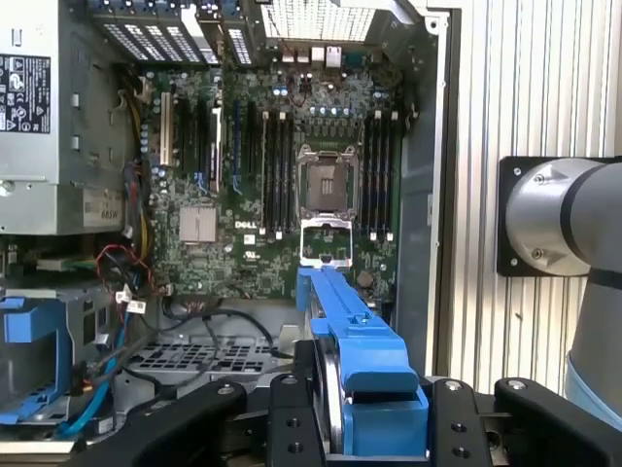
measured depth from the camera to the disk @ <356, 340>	12cm.
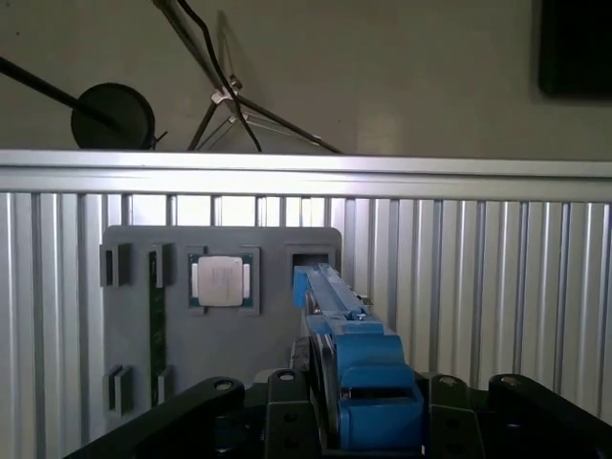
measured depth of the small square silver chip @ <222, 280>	32cm.
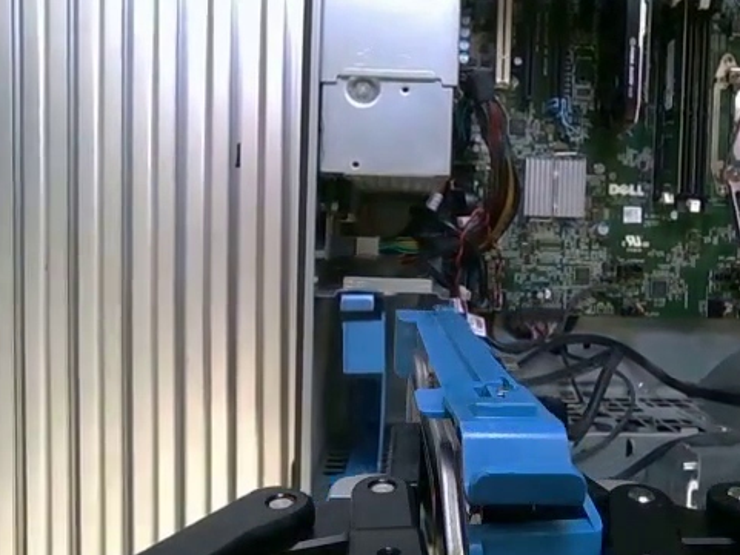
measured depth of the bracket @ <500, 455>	10cm.
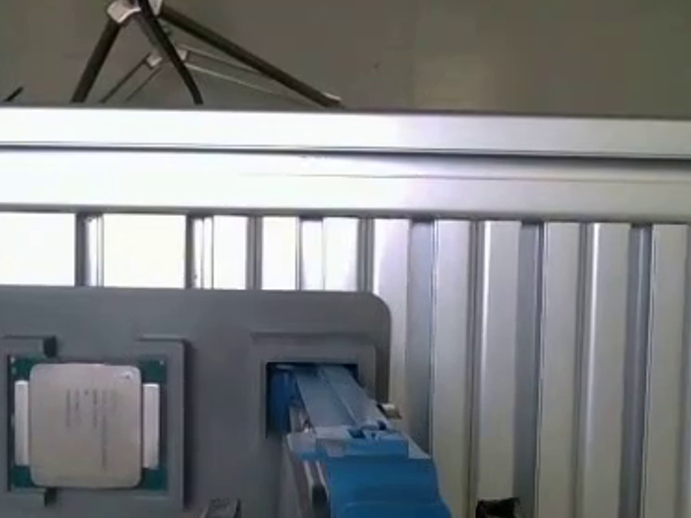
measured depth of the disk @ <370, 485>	13cm.
